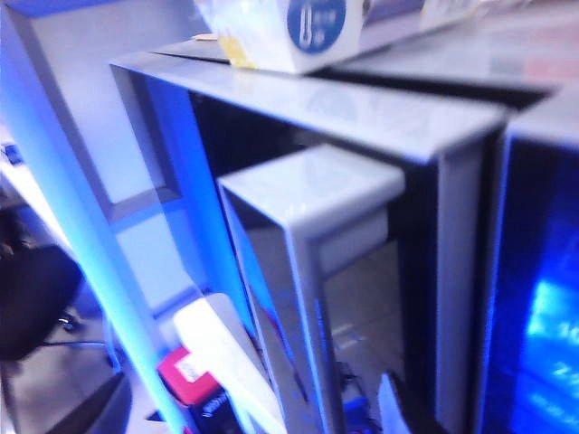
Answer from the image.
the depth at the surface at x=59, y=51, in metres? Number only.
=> 0.461
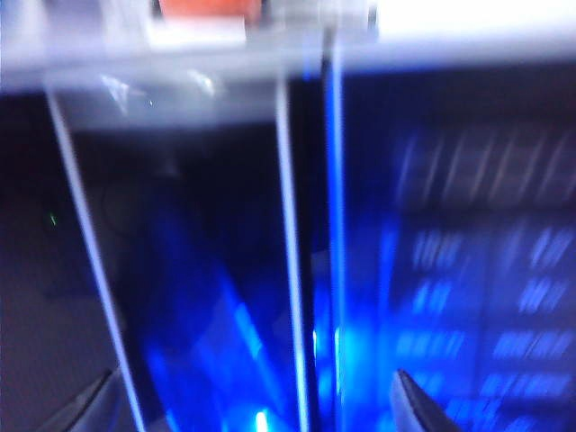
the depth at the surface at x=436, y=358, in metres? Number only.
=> 0.114
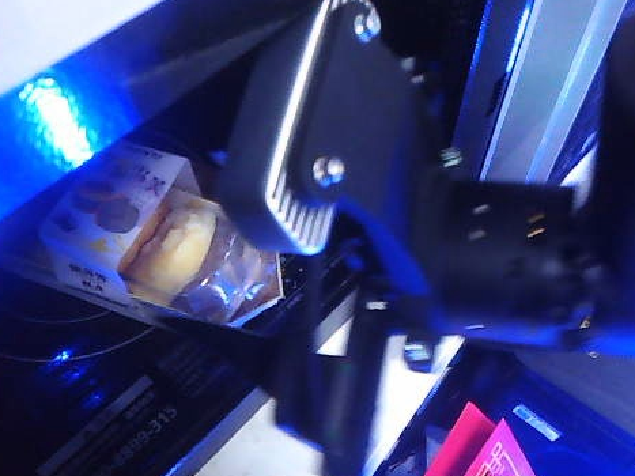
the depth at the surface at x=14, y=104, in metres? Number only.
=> 0.108
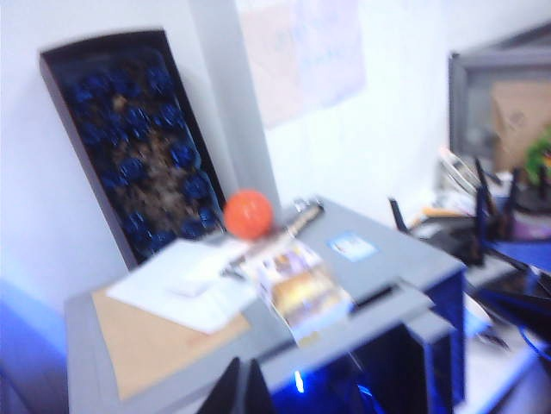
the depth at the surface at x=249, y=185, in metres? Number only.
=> 0.946
